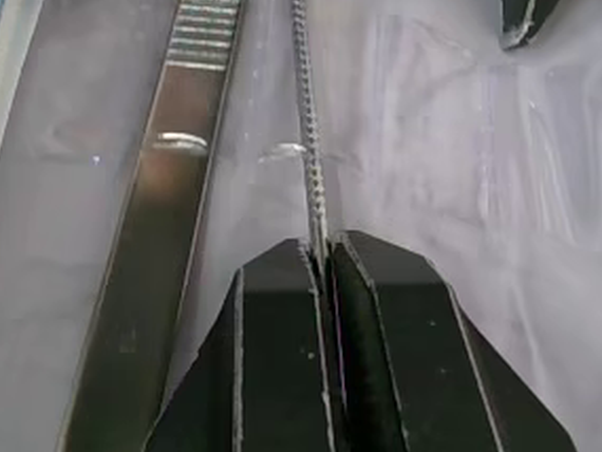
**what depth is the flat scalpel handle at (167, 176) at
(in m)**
That's 0.120m.

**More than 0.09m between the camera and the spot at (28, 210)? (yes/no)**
yes

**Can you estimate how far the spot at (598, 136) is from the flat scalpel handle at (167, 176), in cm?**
roughly 6.9cm

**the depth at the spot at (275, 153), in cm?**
Around 12.5cm.

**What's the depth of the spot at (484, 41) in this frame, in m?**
0.138m from the camera.

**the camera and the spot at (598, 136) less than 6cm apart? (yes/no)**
no

